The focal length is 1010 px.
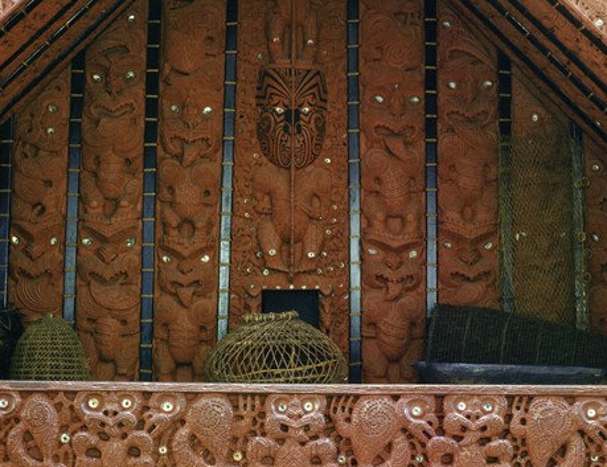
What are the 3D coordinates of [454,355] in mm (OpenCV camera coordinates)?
(845, 682, 5689)

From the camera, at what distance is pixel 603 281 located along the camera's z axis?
19.3ft

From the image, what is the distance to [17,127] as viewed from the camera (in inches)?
233

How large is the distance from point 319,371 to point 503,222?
1.49 metres

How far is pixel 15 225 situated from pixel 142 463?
2156mm

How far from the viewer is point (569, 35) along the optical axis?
4945 millimetres

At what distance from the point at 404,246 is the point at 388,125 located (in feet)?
2.40

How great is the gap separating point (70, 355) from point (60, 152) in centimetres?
125

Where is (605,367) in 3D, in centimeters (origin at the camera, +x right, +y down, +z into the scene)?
(163, 72, 550)

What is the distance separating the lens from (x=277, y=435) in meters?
4.28

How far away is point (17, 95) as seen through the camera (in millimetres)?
5738

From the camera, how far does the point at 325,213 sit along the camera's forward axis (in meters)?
5.95

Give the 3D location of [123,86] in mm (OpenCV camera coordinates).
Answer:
(-1072, -874, 5980)

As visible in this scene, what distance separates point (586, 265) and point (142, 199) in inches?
103

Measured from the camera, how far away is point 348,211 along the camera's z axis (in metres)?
5.94

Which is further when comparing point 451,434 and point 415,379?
point 415,379

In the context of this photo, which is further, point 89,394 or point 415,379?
point 415,379

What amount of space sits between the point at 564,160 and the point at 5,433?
3533 mm

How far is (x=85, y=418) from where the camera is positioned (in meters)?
4.28

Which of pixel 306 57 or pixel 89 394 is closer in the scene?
pixel 89 394

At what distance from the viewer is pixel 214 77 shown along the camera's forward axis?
600 cm
